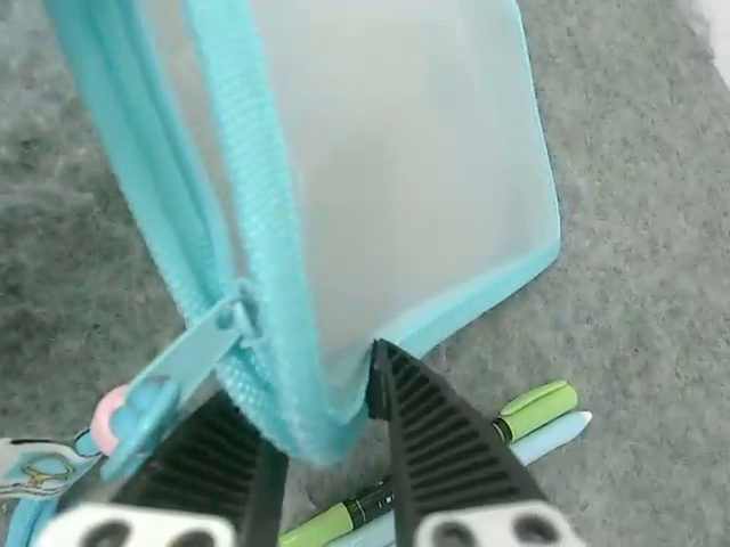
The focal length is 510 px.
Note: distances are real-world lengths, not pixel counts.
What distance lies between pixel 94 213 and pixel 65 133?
0.03 metres

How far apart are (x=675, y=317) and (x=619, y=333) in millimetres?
44

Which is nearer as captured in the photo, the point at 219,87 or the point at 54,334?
the point at 219,87

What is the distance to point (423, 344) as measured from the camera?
19.0 cm

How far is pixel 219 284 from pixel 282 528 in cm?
12.6

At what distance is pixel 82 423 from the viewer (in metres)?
0.17

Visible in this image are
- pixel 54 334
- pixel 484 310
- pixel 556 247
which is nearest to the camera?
pixel 54 334

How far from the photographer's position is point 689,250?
0.996 ft

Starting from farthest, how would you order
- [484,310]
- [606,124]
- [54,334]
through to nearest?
1. [606,124]
2. [484,310]
3. [54,334]

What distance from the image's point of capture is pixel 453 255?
0.20 metres

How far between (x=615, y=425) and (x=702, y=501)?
0.07 m

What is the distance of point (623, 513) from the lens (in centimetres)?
24.2

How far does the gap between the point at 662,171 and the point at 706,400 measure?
13.4 centimetres

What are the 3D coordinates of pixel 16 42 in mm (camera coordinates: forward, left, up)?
(188, 132, 85)

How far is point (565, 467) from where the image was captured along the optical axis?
23.5 centimetres

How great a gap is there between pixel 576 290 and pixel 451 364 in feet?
0.28

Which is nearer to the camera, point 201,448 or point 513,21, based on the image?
point 201,448

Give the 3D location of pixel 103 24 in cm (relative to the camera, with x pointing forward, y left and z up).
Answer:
(9.4, 5.0, 4.5)

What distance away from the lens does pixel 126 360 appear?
179 millimetres

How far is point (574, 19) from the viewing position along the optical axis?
0.31 m

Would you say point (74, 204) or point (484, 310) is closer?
point (74, 204)

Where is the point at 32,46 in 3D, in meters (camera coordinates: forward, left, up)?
(0.189, 0.127, 0.084)

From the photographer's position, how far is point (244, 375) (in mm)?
92
